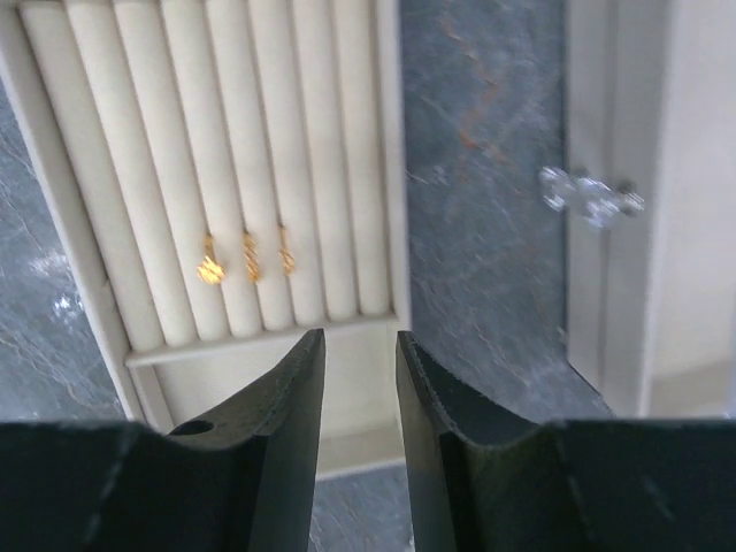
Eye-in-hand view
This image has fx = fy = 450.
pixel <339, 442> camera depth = 25.3 centimetres
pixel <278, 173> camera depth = 18.7 centimetres
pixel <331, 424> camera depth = 25.4 centimetres
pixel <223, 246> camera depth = 19.3 centimetres
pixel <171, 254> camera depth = 19.1 centimetres
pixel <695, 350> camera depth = 23.1 centimetres
